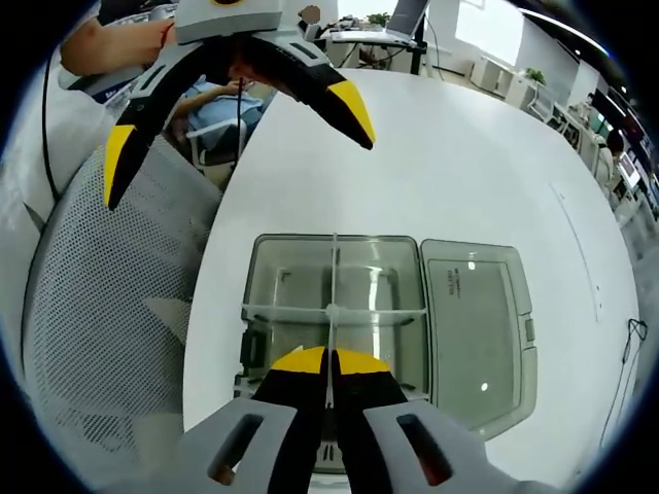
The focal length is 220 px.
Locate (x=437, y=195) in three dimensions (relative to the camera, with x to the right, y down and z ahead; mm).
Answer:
(122, -65, 223)

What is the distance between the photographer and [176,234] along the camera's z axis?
190 millimetres

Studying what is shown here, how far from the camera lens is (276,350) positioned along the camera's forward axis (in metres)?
0.15

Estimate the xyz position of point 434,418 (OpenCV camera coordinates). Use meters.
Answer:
(0.031, 0.051, 0.046)

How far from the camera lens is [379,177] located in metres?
0.24

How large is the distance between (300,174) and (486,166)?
279 millimetres

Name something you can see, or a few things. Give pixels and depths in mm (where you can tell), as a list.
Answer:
- grey mesh chair (113, 309)
- thin clear divider (333, 274)
- box (268, 278): 165 mm

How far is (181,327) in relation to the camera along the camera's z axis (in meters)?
0.17

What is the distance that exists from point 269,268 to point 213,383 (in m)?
0.11

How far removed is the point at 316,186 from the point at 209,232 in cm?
13.5

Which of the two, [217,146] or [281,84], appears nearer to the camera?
[281,84]

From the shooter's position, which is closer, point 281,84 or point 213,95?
point 281,84

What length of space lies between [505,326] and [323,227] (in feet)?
0.62

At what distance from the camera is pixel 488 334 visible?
12.9 cm

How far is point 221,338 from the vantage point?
15.9cm

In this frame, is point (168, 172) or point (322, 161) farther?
point (322, 161)

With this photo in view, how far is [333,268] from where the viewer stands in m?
0.17

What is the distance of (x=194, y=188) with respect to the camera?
8.08 inches
